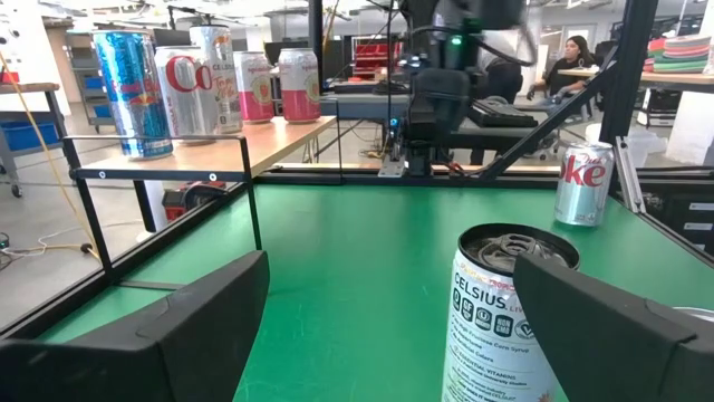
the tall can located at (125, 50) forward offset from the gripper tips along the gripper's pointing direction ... 30.1 cm
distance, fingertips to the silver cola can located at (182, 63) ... 44.5 cm
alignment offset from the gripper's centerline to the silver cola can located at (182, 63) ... left by 23.0 cm, up by 6.8 cm
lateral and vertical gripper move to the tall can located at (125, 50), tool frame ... left by 25.2 cm, up by 7.8 cm
